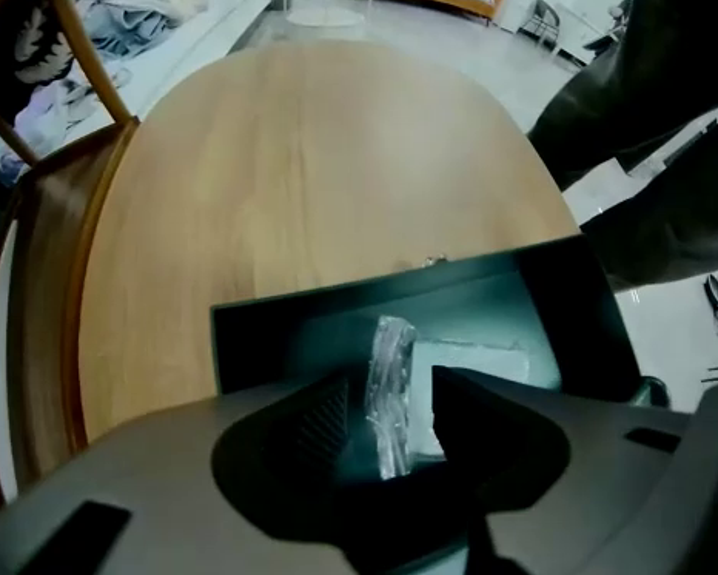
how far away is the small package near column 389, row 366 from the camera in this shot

14.6 centimetres

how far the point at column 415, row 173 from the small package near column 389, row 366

16.7 centimetres

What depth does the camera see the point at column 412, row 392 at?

14.4 centimetres

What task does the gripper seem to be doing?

It seems to be picking up a clear plastic-wrapped item from the box or putting it in there.

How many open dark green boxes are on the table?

One

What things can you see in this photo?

A wooden table, a dark green open box with clear plastic-looking items in it, a wooden chair, a person's dark-clothed legs, some rumpled cloth and the black gripper fingers.

